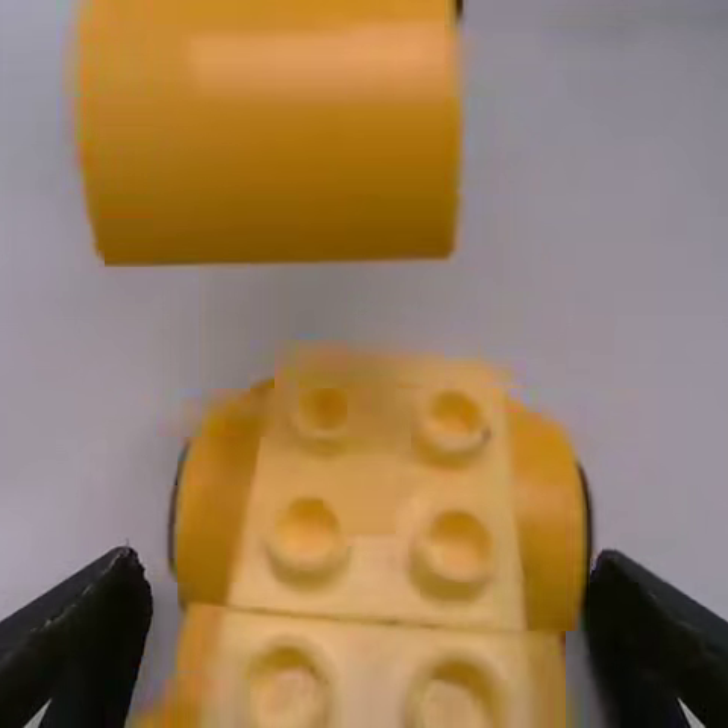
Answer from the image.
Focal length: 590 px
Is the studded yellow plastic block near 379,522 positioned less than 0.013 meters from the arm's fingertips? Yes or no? No
